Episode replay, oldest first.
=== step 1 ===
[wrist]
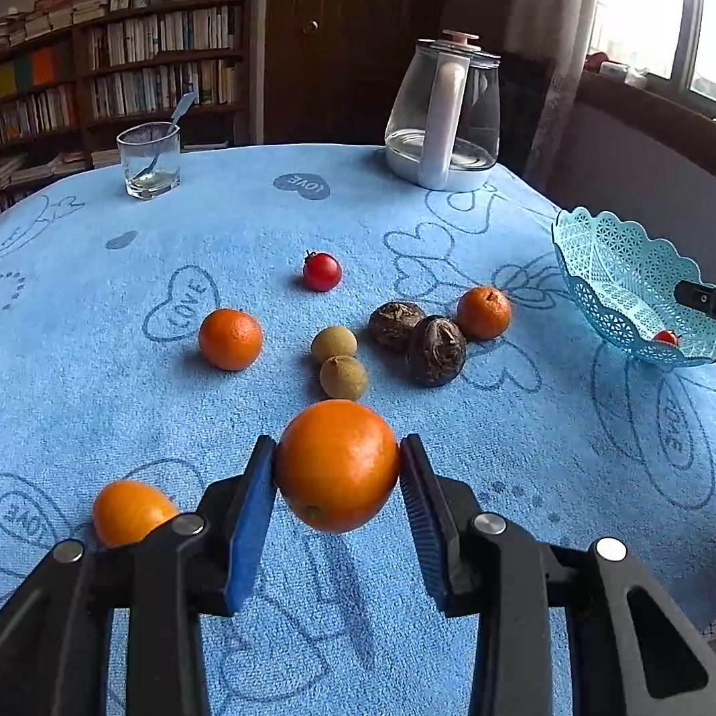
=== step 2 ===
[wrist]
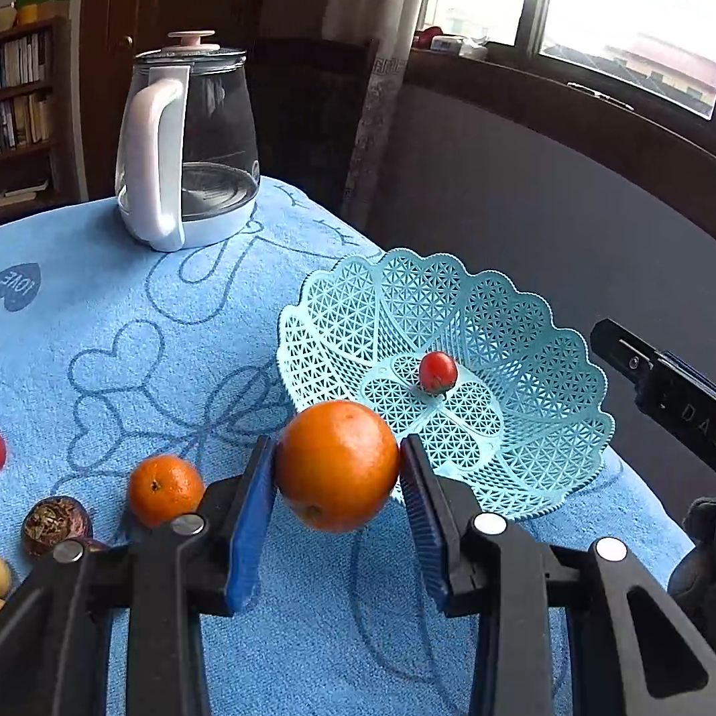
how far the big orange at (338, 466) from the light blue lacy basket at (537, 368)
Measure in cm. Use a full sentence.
Between the big orange at (338, 466) and the light blue lacy basket at (537, 368), the distance is 23cm.

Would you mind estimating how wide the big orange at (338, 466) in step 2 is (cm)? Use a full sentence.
A gripper closing on the big orange at (338, 466) in step 2 needs an opening of about 4cm.

